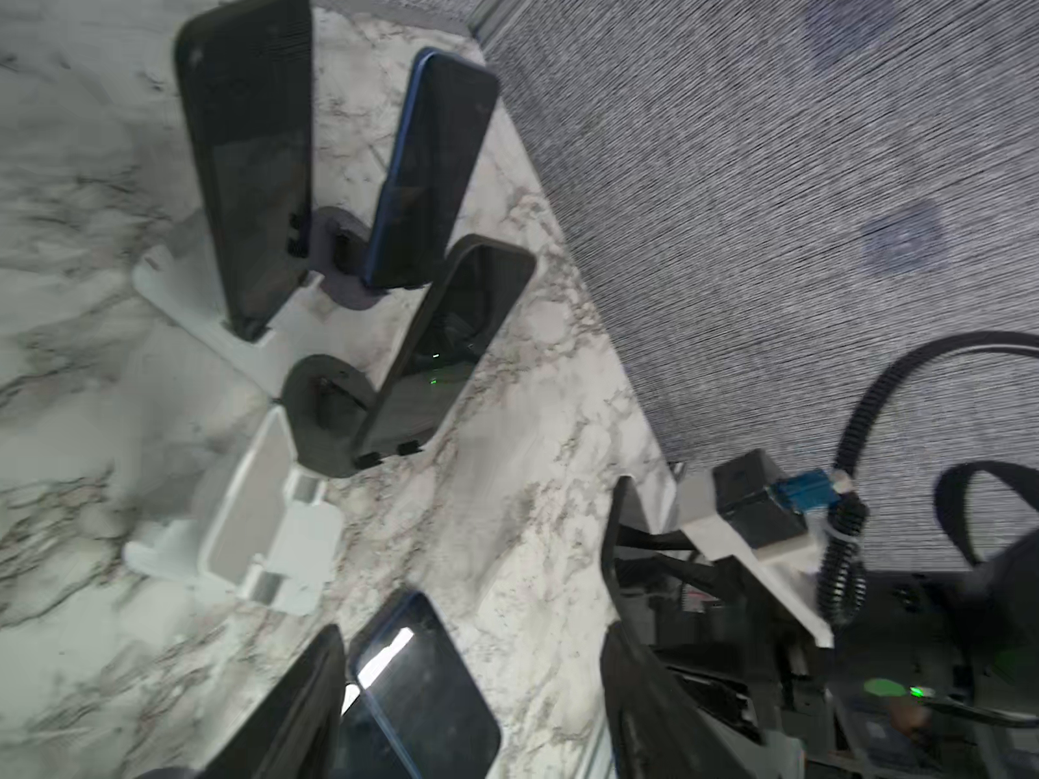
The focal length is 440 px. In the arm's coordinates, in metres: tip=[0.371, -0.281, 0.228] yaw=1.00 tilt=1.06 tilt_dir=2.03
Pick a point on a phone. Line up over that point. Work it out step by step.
Phone: pixel (451, 90)
Going straight down, the gripper lands at: (202, 613)
Offset right in the picture ≈ 0.041 m
Offset up in the picture ≈ 0.268 m
Picture right, in the arm's axes = (cos(yaw), sin(yaw)) = (cos(1.00), sin(1.00)) = (0.540, 0.841)
Picture up, in the arm's axes = (-sin(yaw), cos(yaw)) = (-0.841, 0.540)
Move = offset right × picture right + offset up × picture up = 0.041 × (0.540, 0.841) + 0.268 × (-0.841, 0.540) = (-0.203, 0.179) m
New position = tip + move = (0.371, -0.281) + (-0.203, 0.179) = (0.168, -0.102) m
Distance to move = √((-0.203)² + 0.179²) = 0.271 m
Lined up to begin with (within 0.02 m)? 0.271 ≥ 0.02, so no
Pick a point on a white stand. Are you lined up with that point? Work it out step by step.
White stand: pixel (252, 544)
Going straight down, the gripper lands at: (202, 613)
Offset right in the picture ≈ -0.002 m
Offset up in the picture ≈ 0.029 m
Picture right, in the arm's axes = (cos(yaw), sin(yaw)) = (cos(1.00), sin(1.00)) = (0.540, 0.841)
Picture up, in the arm's axes = (-sin(yaw), cos(yaw)) = (-0.841, 0.540)
Move = offset right × picture right + offset up × picture up = -0.002 × (0.540, 0.841) + 0.029 × (-0.841, 0.540) = (-0.025, 0.014) m
New position = tip + move = (0.371, -0.281) + (-0.025, 0.014) = (0.346, -0.267) m
Distance to move = √((-0.025)² + 0.014²) = 0.029 m
Lined up (within 0.02 m)? 0.029 ≥ 0.02, so no
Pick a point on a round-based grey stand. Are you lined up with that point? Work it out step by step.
Round-based grey stand: pixel (330, 393)
Going straight down, the gripper lands at: (202, 613)
Offset right in the picture ≈ 0.054 m
Offset up in the picture ≈ 0.134 m
Picture right, in the arm's axes = (cos(yaw), sin(yaw)) = (cos(1.00), sin(1.00)) = (0.540, 0.841)
Picture up, in the arm's axes = (-sin(yaw), cos(yaw)) = (-0.841, 0.540)
Move = offset right × picture right + offset up × picture up = 0.054 × (0.540, 0.841) + 0.134 × (-0.841, 0.540) = (-0.084, 0.118) m
New position = tip + move = (0.371, -0.281) + (-0.084, 0.118) = (0.287, -0.163) m
Distance to move = √((-0.084)² + 0.118²) = 0.145 m
Lined up (within 0.02 m)? 0.145 ≥ 0.02, so no
